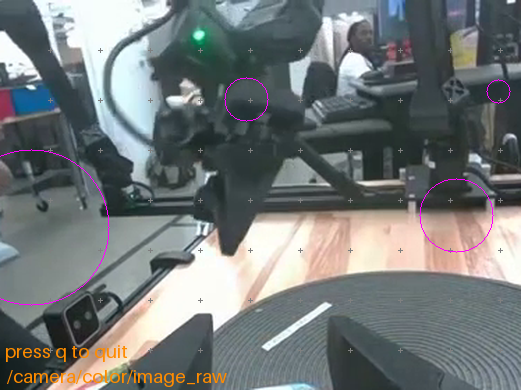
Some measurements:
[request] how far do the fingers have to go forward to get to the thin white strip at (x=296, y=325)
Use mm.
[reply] approximately 293 millimetres
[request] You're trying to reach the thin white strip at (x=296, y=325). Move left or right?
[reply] right
